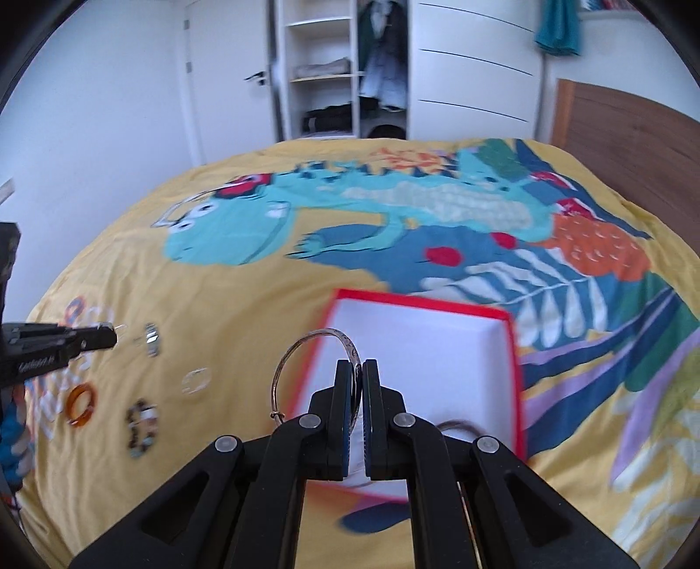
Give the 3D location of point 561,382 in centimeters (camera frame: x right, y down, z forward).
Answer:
(22.7, 9.3, 22.6)

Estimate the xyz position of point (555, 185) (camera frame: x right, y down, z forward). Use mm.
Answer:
(524, -299, 522)

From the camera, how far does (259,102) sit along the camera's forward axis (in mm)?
1426

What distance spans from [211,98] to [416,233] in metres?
2.16

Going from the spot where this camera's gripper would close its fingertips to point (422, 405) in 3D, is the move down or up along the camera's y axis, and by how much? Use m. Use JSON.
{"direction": "down", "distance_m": 0.067}

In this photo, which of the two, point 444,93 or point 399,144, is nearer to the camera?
point 399,144

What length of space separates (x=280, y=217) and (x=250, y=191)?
0.20m

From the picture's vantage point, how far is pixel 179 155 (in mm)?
1692

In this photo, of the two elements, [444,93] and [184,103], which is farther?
[184,103]

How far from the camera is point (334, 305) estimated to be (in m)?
0.29

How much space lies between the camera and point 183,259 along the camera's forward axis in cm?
43.4

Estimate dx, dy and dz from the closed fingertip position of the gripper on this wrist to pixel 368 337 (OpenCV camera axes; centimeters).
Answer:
(1.3, 0.7, 17.1)

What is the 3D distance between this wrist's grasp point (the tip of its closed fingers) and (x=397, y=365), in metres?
0.15

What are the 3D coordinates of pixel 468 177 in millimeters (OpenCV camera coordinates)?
(322, -348, 672)

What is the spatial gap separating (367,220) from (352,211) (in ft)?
0.15

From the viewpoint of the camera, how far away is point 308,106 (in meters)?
1.39

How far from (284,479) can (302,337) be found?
0.24 m

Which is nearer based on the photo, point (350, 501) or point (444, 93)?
point (350, 501)

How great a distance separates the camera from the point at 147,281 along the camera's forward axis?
1.299ft

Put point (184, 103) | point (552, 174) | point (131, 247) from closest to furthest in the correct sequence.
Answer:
point (131, 247)
point (552, 174)
point (184, 103)

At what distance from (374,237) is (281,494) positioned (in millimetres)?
425

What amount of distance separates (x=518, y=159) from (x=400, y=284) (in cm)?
70.5

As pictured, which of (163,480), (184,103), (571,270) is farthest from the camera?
(184,103)

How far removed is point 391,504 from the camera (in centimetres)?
17.5

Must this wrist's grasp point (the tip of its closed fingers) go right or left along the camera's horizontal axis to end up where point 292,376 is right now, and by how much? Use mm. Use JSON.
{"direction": "left", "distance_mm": 69}

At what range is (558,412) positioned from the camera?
19.9 centimetres

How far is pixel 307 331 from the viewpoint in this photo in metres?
0.31
